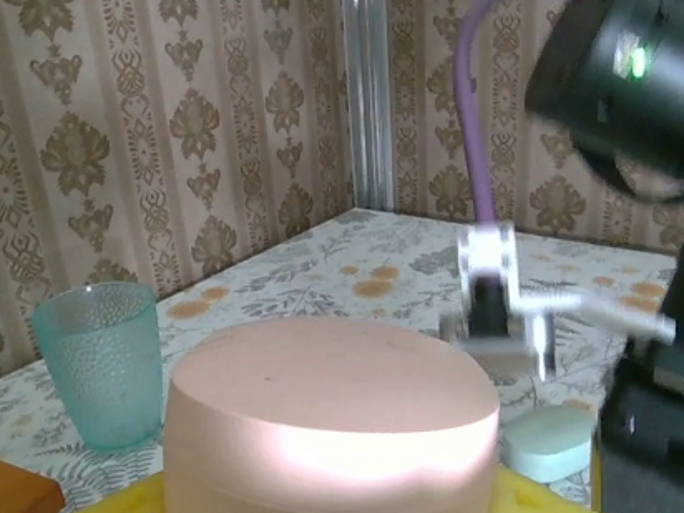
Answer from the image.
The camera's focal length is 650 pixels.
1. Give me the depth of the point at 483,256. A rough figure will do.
About 23 cm.
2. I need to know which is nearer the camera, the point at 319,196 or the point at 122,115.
The point at 122,115.
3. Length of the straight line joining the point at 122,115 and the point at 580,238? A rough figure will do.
About 53 cm.
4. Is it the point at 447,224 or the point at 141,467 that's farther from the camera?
The point at 447,224.
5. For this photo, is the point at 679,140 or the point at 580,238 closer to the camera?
The point at 679,140.
